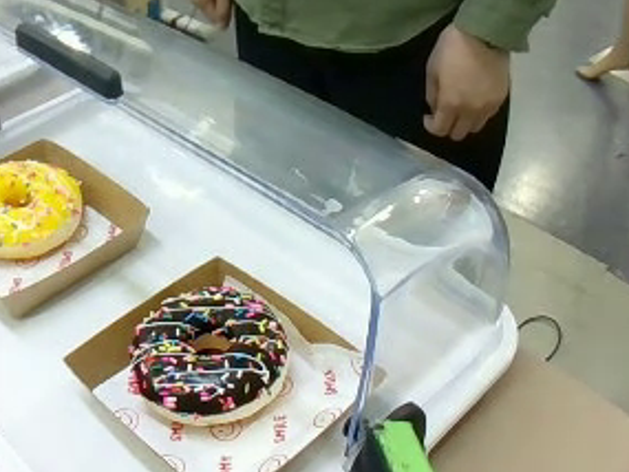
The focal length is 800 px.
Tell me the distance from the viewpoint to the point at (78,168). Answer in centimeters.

About 60 cm from the camera.

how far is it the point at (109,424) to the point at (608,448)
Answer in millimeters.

Looks like 303 mm.

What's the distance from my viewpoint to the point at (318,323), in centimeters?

About 49 cm.

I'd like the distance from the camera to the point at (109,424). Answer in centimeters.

I'd say 46 cm.

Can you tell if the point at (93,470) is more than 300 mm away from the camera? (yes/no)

Yes

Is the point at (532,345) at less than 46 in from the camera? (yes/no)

No

